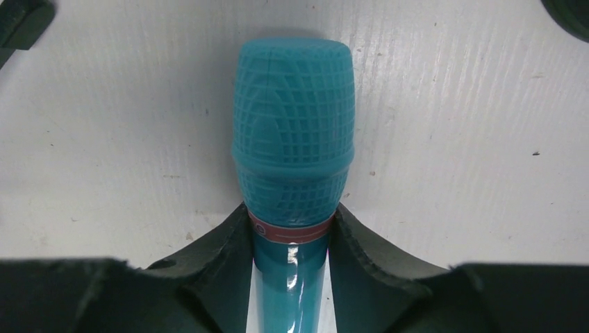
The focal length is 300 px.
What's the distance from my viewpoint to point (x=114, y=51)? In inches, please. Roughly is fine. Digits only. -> 5
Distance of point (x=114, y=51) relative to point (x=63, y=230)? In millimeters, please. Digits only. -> 102
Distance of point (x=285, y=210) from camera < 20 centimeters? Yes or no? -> yes
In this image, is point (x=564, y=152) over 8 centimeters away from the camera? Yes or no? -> yes
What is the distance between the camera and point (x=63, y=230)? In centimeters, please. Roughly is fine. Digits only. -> 16
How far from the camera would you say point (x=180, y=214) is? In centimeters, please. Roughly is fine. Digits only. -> 16
